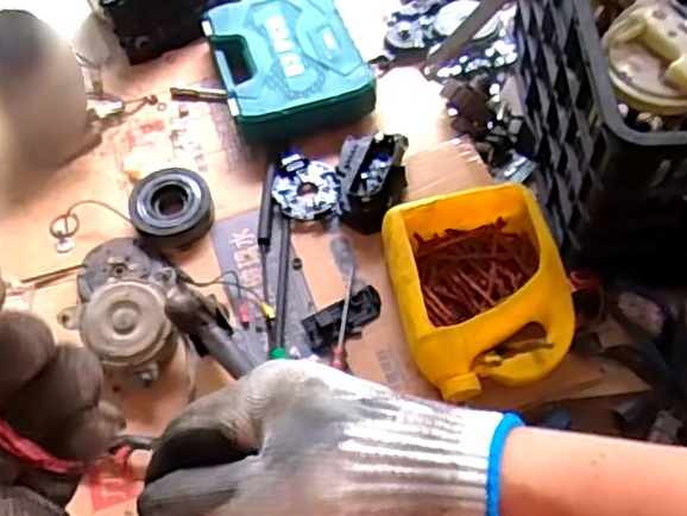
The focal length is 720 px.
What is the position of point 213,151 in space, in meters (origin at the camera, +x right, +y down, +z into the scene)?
(-0.182, -0.149, 1.015)

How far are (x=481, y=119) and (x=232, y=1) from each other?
42.7 centimetres

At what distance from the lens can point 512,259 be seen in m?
0.85

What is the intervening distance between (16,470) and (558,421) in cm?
61.5

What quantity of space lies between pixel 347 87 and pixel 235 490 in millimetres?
768

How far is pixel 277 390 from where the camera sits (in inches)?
10.44

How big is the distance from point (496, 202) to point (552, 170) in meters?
0.10

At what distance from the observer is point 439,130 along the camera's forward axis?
100.2cm

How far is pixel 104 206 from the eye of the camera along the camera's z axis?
96.9 cm

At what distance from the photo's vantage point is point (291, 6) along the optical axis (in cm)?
105.7

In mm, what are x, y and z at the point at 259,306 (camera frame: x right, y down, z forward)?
(-102, 59, 880)

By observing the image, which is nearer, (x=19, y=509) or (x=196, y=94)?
(x=19, y=509)

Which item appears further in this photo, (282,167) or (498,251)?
(282,167)

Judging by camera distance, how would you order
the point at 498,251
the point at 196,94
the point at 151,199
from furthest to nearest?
the point at 196,94, the point at 151,199, the point at 498,251

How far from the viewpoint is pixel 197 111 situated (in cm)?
105.3

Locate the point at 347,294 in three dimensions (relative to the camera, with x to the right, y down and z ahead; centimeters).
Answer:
(0.5, 4.3, 86.2)

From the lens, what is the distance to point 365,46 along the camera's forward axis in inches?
42.41

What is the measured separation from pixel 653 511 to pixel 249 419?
13.8cm

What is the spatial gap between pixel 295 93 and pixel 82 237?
13.30 inches

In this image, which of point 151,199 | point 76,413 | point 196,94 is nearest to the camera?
point 76,413

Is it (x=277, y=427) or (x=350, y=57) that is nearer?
(x=277, y=427)

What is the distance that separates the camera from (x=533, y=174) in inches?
37.60

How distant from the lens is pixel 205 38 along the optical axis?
42.10 inches
